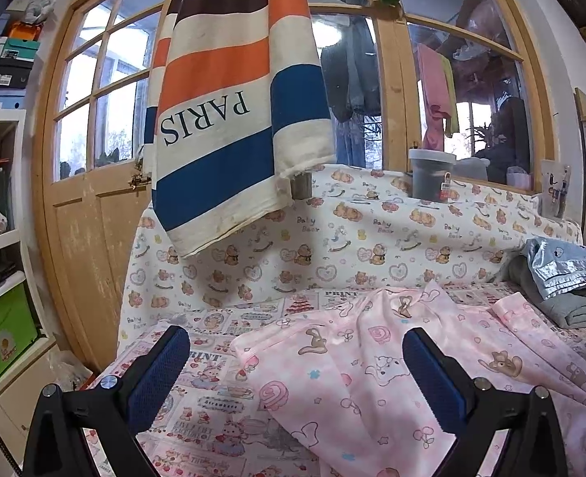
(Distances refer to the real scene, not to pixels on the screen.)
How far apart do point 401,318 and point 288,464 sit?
0.214 meters

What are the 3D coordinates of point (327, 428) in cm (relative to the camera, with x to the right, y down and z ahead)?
(2.6, 13.9, 14.6)

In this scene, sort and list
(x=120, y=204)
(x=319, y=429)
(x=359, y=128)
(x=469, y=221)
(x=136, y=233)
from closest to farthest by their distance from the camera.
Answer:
(x=319, y=429) → (x=469, y=221) → (x=136, y=233) → (x=120, y=204) → (x=359, y=128)

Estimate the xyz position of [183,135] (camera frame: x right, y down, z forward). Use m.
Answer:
(-0.134, -0.128, 0.272)

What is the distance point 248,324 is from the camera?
0.323m

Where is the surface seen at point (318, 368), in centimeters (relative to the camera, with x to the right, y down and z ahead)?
(2.3, 11.7, 20.7)

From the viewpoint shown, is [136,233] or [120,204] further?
[120,204]

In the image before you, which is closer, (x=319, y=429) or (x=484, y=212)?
(x=319, y=429)

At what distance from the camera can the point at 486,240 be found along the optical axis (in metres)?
0.372

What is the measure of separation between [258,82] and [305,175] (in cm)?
20.9

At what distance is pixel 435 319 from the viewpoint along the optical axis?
255mm

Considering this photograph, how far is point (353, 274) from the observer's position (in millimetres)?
425

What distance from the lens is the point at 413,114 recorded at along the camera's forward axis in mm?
515

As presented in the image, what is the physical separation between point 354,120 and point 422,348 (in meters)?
1.009

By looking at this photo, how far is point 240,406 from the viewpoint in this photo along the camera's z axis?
18.6 centimetres

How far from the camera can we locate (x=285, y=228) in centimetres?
42.6

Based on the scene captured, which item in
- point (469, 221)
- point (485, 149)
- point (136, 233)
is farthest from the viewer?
point (485, 149)

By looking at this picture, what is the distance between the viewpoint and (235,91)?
290mm

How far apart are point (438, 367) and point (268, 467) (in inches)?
5.68

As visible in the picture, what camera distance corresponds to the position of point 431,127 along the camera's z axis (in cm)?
88.7

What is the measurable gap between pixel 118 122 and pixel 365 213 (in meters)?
0.789

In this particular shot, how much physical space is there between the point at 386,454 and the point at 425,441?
0.031 meters

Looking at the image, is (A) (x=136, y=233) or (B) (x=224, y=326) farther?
(A) (x=136, y=233)
